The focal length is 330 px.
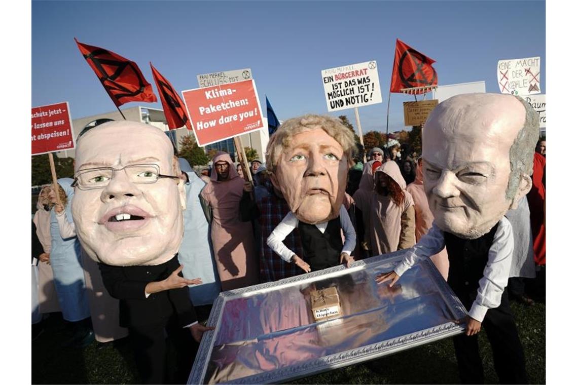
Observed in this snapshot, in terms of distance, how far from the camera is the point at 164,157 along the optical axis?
2.04 m

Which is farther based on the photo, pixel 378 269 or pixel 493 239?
pixel 378 269

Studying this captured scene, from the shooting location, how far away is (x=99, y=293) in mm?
3604

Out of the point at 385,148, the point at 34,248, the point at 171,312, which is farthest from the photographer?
the point at 385,148

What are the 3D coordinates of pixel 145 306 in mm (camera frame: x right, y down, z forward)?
(-912, 726, 2111)

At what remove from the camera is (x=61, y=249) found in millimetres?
3750

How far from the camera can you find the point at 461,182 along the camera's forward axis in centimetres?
187

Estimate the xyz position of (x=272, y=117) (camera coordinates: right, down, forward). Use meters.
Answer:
(-0.28, -1.22, 5.41)

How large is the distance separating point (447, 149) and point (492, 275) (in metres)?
0.75

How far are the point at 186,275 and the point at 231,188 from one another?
1.22 metres

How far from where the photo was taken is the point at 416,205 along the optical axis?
336cm

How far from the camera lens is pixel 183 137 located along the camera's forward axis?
121ft

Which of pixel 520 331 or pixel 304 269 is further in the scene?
pixel 520 331

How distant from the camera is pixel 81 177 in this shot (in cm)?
193

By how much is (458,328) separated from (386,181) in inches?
64.9

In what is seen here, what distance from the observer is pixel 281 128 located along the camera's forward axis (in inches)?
103

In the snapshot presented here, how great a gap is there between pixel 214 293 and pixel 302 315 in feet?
7.81

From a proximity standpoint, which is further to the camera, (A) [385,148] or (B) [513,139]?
(A) [385,148]

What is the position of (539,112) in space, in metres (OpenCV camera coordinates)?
(4.35, -1.39, 5.77)

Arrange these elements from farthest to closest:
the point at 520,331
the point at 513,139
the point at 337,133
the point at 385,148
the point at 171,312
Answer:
the point at 385,148 → the point at 520,331 → the point at 337,133 → the point at 171,312 → the point at 513,139

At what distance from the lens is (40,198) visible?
3.91m

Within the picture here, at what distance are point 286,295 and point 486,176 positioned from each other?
1457mm

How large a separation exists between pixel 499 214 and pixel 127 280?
2.25 m
